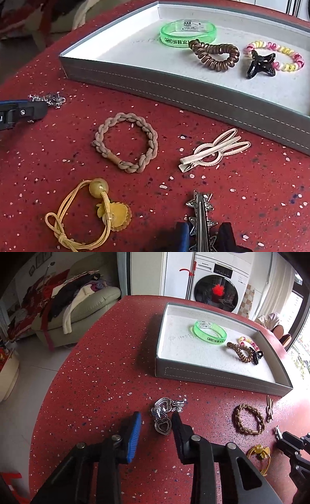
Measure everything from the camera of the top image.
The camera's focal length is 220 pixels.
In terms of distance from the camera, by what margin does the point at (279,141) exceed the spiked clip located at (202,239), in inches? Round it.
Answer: 2
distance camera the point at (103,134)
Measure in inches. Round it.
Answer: 7
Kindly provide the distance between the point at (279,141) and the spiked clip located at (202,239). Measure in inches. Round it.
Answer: 4
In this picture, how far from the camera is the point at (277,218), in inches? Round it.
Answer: 4
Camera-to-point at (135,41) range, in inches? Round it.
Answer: 12
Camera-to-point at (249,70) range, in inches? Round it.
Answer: 8
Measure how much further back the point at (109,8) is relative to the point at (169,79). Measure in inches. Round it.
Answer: 31
